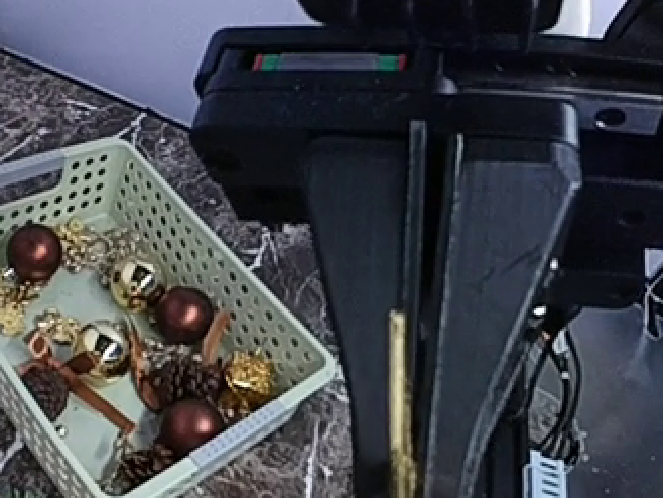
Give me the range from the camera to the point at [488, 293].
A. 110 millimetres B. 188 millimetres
A. 110 millimetres
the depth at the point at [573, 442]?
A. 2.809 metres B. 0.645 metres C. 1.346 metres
B. 0.645 metres
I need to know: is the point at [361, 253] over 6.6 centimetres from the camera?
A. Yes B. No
A. Yes
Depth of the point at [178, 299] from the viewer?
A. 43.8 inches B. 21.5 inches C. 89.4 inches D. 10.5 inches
B. 21.5 inches
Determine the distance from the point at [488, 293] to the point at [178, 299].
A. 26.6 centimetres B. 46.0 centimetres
B. 46.0 centimetres
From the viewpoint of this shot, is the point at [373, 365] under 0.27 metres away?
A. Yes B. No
A. Yes
